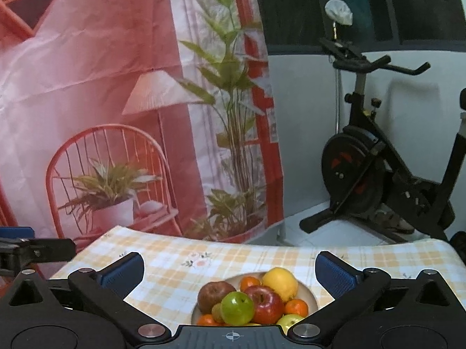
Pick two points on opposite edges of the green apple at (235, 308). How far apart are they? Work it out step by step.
Real size ≈ 4.3 cm
Endpoints: (220, 310), (254, 306)
Size in the image = √((254 − 220)² + (310 − 306)²) = 34 px
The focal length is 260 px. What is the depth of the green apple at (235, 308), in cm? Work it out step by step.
Distance = focal length × real size ÷ size in the image = 260 × 4.3 ÷ 34 = 32.9 cm
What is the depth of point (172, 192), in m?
0.895
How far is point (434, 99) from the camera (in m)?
0.942
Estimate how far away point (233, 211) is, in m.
1.054
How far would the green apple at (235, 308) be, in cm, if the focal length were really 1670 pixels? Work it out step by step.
Distance = focal length × real size ÷ size in the image = 1670 × 4.3 ÷ 34 = 211.2 cm
